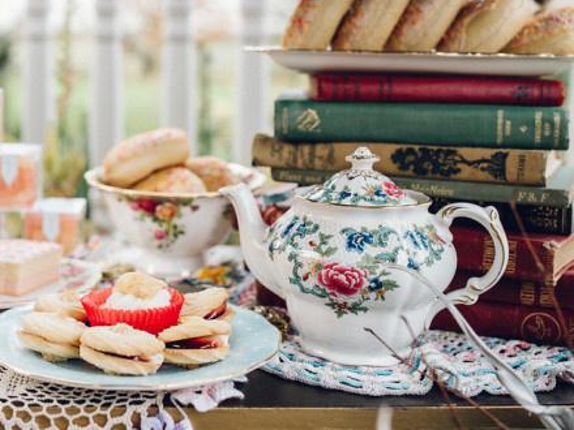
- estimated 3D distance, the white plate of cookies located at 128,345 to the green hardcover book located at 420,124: 29.9cm
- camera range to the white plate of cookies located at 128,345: 89.2cm
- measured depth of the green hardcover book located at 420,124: 104.8cm
